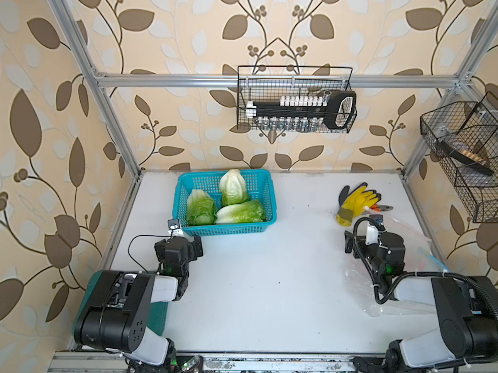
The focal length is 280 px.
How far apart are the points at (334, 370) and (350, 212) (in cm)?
53.1
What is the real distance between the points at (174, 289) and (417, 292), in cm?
53.8
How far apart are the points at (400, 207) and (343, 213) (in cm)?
23.5
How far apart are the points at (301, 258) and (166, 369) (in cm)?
50.3
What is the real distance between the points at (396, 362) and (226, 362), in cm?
42.5
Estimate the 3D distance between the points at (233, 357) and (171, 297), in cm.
27.6
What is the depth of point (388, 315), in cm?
83.8
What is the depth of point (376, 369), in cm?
74.5
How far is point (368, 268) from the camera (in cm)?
72.9
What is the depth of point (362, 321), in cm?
83.8
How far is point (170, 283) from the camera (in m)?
0.660
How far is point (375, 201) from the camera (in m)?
1.086
